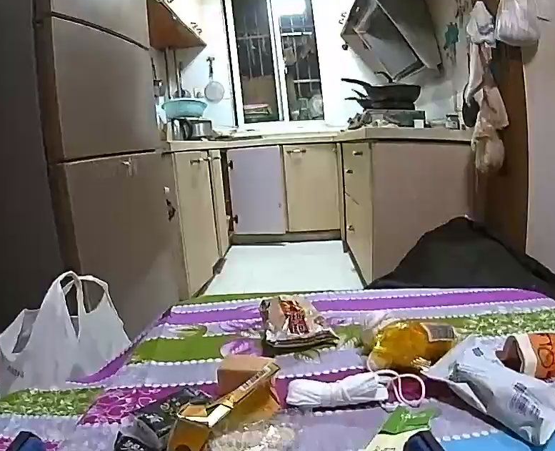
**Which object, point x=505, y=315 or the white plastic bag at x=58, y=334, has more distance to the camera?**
white plastic bag at x=58, y=334

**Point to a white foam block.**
can't see any white foam block

